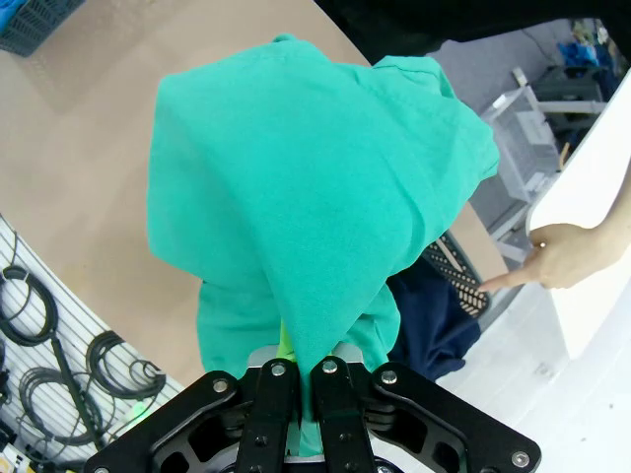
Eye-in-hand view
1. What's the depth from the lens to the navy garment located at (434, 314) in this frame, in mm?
458 mm
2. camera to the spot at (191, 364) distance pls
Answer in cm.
55.6 cm
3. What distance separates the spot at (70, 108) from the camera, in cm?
42.0 cm
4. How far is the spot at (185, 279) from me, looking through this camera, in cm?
52.5 cm
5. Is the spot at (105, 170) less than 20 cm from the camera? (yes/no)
no
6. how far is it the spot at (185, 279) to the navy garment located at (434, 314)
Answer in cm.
36.5 cm
